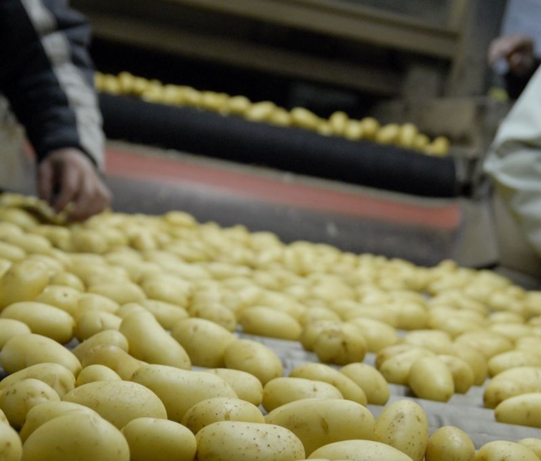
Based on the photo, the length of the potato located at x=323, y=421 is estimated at 8 cm.
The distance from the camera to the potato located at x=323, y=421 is 77 cm.
